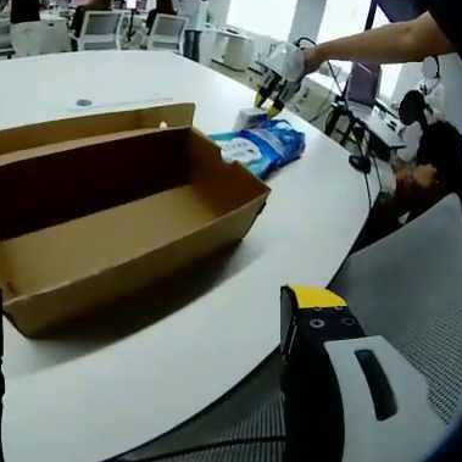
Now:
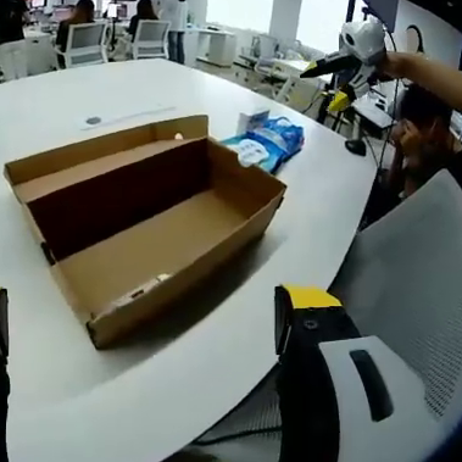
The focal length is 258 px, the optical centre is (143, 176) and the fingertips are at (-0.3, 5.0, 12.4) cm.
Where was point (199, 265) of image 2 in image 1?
[154, 259]
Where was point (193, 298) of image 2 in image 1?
[148, 297]
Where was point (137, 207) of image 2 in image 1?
[104, 193]
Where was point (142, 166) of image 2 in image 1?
[111, 148]
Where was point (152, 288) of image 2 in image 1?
[88, 277]
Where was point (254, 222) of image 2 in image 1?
[227, 223]
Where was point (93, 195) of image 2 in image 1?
[54, 173]
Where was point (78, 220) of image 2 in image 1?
[35, 196]
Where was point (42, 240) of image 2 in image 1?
out of view
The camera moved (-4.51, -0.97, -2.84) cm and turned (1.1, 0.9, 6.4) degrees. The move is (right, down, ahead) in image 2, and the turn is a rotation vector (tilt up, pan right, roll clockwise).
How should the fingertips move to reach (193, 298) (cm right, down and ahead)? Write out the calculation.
In image 1: (148, 297)
Lens distortion: too large to triangulate
Depth ~ 27.3 cm
Right of the camera ~ 5.8 cm
Down from the camera ~ 14.2 cm
Offset = (right, down, depth) - fingertips = (5.8, 14.2, 27.3) - (-0.3, 5.0, 12.4) = (6.1, 9.2, 14.9) cm
Between the fingers? no
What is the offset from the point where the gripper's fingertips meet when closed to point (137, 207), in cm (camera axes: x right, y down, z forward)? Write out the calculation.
In image 1: (104, 193)
Lens distortion: small
With the camera's turn undone = (104, 193) rotated by (-1.1, -0.9, -6.4) degrees = (102, 203)
Shift in x = 102 - 137 = -35 px
Pixels from centre = 102 - 143 = -41 px
Depth = (focal length * move right - pixels from centre * move ahead) / shift = (258 * (-4.51) - (-41) * (-2.84)) / (-35) = (-1163.58 - 116.44) / (-35) = -1280.02 / (-35) = 36.6 cm
Right of the camera = (x - centre x) * depth / focal length = (137 - 143) * 36.6 / 258 = -0.9 cm
Down from the camera = (y - centre y) * depth / focal length = (207 - 176) * 36.6 / 258 = 4.4 cm
Offset = (right, down, depth) - fingertips = (-0.9, 4.4, 36.6) - (-0.3, 5.0, 12.4) = (-0.6, -0.6, 24.2) cm
Between the fingers? no
